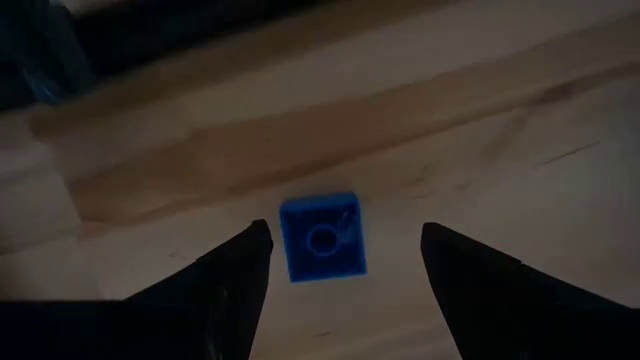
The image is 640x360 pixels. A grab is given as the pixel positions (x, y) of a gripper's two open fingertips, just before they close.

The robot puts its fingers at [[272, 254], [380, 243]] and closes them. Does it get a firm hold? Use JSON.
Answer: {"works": true}

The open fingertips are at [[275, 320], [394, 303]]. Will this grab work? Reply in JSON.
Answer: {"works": false, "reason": "misses"}

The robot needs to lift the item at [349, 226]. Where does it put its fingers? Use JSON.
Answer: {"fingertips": [[262, 240], [385, 226]]}

